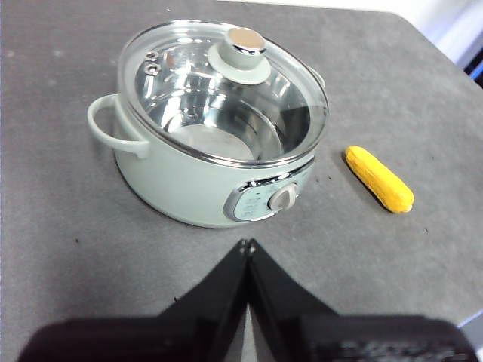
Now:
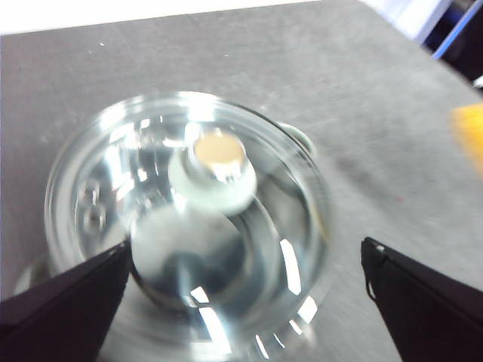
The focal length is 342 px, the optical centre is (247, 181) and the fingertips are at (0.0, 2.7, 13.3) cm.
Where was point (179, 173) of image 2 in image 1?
[216, 57]
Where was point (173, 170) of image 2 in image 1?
[212, 54]
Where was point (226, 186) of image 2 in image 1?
[247, 67]
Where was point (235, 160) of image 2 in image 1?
[256, 46]
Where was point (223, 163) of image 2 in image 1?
[247, 46]
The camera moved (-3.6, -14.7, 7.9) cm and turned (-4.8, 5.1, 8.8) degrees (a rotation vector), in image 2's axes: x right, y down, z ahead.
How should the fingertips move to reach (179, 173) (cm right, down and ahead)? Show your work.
In image 1: (216, 57)
Lens distortion: small
With the camera's turn undone = (216, 57) rotated by (4.8, -5.1, -8.8) degrees = (162, 30)
Parallax in y = 30 - 173 = -143 px
Pixels from centre = 30 - 181 = -151 px
Depth = (focal length * move down - pixels from centre * move ahead) / parallax = (342 * (-14.7) - (-151) * 7.9) / (-143) = (-5027.4 - (-1192.9)) / (-143) = -3834.5 / (-143) = 26.8 cm
Right of the camera = (x - centre x) * depth / focal length = (179 - 247) * 26.8 / 342 = -5.3 cm
Down from the camera = (y - centre y) * depth / focal length = (173 - 181) * 26.8 / 342 = -0.6 cm
From the fingertips = (right, down, depth) - fingertips = (-5.3, -0.6, 26.8) - (0.0, 2.7, 13.3) = (-5.3, -3.3, 13.5) cm
If I closed now, would that point be between the fingertips? no
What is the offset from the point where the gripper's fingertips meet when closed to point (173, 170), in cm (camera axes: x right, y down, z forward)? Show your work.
In image 1: (212, 54)
Lens distortion: small
With the camera's turn undone = (212, 54) rotated by (4.8, -5.1, -8.8) degrees = (157, 28)
Parallax in y = 28 - 170 = -142 px
Pixels from centre = 28 - 181 = -153 px
Depth = (focal length * move down - pixels from centre * move ahead) / parallax = (342 * (-14.7) - (-153) * 7.9) / (-142) = (-5027.4 - (-1208.7)) / (-142) = -3818.7 / (-142) = 26.9 cm
Right of the camera = (x - centre x) * depth / focal length = (173 - 247) * 26.9 / 342 = -5.8 cm
Down from the camera = (y - centre y) * depth / focal length = (170 - 181) * 26.9 / 342 = -0.9 cm
From the fingertips = (right, down, depth) - fingertips = (-5.8, -0.9, 26.9) - (0.0, 2.7, 13.3) = (-5.8, -3.6, 13.6) cm
If I closed now, would that point be between the fingertips? no
